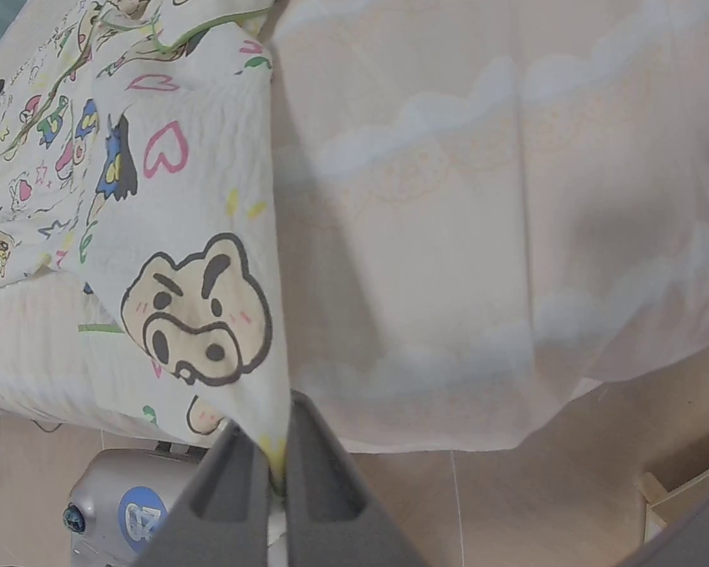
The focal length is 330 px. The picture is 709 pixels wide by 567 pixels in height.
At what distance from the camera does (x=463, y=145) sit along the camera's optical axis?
0.328 ft

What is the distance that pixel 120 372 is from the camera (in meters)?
0.116

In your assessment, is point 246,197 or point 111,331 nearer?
point 246,197

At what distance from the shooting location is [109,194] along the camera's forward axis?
0.104 metres

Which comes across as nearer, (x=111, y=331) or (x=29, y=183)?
(x=111, y=331)

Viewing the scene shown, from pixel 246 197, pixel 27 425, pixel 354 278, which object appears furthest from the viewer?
pixel 27 425

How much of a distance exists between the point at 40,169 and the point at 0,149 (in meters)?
0.173

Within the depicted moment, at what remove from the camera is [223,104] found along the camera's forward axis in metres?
0.094

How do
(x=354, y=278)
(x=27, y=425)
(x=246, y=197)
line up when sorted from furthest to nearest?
1. (x=27, y=425)
2. (x=354, y=278)
3. (x=246, y=197)

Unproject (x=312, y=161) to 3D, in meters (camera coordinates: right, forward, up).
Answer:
(-0.014, 0.110, 0.043)

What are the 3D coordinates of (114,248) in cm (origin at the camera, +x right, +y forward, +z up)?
(-8.5, 9.6, 1.0)

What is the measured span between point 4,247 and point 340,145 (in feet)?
0.899

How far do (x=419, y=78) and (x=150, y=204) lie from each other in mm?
105

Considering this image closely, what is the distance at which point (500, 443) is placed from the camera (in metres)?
0.123

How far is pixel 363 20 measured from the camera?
114 millimetres

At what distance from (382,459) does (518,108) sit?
522 mm

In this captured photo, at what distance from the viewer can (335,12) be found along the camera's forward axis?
0.387ft

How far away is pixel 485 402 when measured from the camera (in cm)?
10.5

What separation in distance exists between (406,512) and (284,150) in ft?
1.825

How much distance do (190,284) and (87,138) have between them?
0.172 m

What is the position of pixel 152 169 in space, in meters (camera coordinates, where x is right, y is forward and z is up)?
(-0.067, 0.091, 0.037)

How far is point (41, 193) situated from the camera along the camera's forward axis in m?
0.172

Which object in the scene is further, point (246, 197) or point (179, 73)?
point (179, 73)
